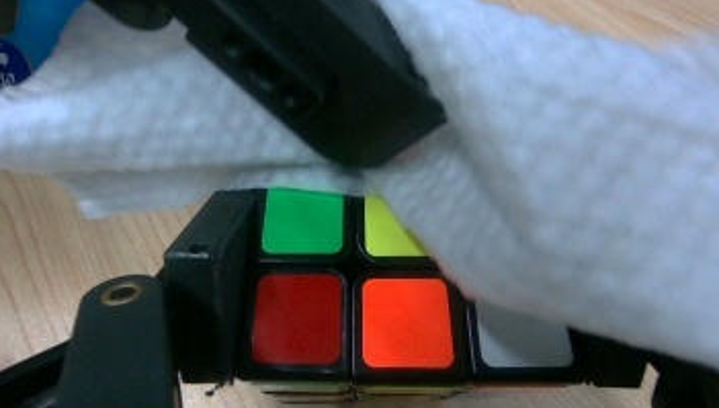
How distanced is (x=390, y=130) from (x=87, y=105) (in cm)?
5.7

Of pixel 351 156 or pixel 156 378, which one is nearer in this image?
pixel 156 378

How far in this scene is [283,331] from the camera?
0.076 meters

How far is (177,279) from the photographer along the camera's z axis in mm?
68

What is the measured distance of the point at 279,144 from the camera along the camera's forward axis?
3.40 inches

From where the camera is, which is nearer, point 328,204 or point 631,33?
point 328,204

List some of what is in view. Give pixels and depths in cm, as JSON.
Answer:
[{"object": "puzzle cube", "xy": [357, 302], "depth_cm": 7.7}]

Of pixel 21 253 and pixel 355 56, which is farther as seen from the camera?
pixel 21 253

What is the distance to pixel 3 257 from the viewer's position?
161 mm

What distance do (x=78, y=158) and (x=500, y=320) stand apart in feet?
0.279

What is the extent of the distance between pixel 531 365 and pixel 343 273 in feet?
0.112

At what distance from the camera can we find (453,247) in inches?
3.37

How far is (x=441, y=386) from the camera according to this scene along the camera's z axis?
0.073m

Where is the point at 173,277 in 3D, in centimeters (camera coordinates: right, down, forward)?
(-2.8, 1.1, 6.8)

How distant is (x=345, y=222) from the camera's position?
0.272ft

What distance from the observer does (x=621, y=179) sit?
0.063 m

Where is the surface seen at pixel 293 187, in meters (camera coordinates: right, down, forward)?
(-0.013, -0.003, 0.086)

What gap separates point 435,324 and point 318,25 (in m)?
0.051
